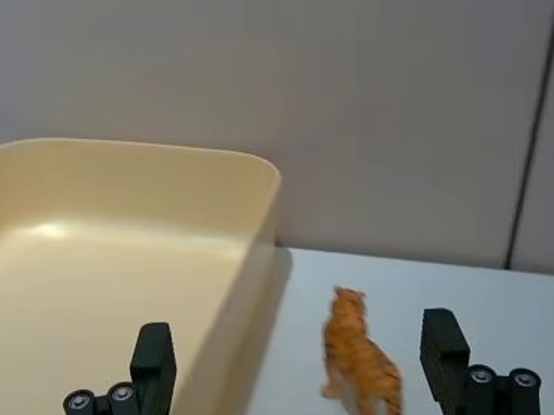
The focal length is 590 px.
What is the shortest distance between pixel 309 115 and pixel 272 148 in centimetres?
4.2

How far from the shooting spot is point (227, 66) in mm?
436

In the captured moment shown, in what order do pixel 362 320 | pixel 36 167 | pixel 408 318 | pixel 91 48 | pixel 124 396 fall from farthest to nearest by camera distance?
pixel 36 167 > pixel 91 48 > pixel 408 318 > pixel 362 320 > pixel 124 396

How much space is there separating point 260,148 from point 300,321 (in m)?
0.141

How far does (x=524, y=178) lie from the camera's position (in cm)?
42.8

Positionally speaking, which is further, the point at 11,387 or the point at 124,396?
the point at 11,387

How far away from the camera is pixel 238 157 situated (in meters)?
0.461

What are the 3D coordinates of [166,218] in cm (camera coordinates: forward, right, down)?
(49.7, -9.3, 0.9)

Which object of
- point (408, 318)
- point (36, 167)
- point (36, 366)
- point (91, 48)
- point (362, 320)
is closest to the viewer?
point (362, 320)

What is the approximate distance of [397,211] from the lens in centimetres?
46.6

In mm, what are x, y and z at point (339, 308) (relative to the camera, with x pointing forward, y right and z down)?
(339, 36, 58)

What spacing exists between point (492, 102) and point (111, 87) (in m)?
0.287

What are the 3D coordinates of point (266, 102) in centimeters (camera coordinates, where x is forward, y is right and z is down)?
(44.4, -0.8, -7.9)

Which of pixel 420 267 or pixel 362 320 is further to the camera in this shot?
pixel 420 267

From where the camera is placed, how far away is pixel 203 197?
48.3 cm

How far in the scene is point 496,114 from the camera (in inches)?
16.11

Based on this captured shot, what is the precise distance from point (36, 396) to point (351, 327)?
0.192 m

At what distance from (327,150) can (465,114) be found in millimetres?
104

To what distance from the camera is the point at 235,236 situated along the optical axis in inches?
18.95

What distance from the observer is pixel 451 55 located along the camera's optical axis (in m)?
0.396

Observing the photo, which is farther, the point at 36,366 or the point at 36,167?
the point at 36,167

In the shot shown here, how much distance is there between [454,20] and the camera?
38.4 centimetres

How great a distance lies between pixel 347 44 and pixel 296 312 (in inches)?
7.53
